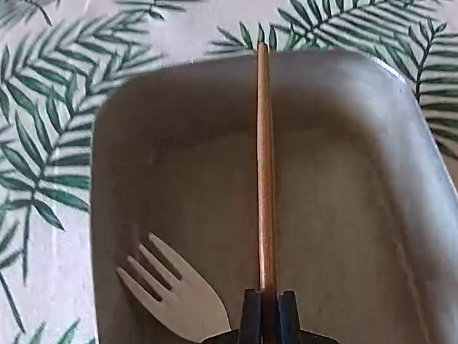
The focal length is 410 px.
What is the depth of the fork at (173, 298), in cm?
15.9
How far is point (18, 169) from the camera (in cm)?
18.9
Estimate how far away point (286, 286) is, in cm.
16.8
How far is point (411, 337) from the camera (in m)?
0.160
